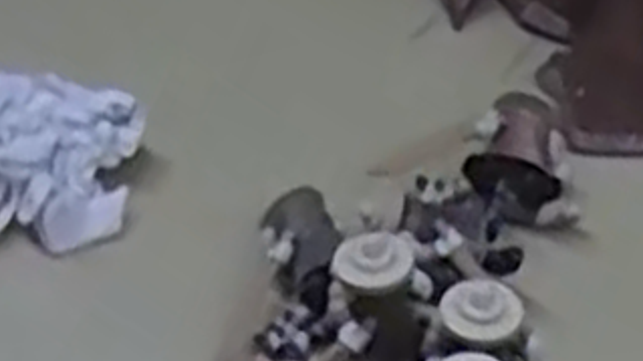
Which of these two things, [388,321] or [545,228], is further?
[545,228]

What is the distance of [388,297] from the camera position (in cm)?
51.9

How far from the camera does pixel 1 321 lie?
0.567 meters

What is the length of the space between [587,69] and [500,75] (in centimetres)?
4.6

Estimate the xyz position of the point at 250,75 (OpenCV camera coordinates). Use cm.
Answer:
(-3.0, -4.5, 64.4)

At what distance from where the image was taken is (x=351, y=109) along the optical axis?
2.096 ft

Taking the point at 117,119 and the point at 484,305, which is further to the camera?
the point at 117,119

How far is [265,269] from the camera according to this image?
556 millimetres

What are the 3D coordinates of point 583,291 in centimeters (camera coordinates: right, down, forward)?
(9.8, 4.1, 55.6)

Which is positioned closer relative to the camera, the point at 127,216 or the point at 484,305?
the point at 484,305

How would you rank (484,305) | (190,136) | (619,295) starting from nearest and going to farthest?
1. (484,305)
2. (619,295)
3. (190,136)

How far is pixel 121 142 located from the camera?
0.604 meters

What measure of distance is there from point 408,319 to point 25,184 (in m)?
0.165

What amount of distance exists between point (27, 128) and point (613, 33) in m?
0.241

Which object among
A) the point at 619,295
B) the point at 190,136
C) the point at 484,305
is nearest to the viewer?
the point at 484,305

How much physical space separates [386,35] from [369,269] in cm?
18.2

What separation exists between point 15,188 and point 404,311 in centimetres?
16.6

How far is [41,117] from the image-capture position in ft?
1.973

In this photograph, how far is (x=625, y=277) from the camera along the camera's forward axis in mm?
565

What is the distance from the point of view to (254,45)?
654 millimetres

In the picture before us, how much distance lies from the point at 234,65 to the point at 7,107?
9.9 cm

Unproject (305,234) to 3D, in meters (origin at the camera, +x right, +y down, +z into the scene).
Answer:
(-0.006, 0.020, 0.565)

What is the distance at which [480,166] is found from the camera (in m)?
0.580
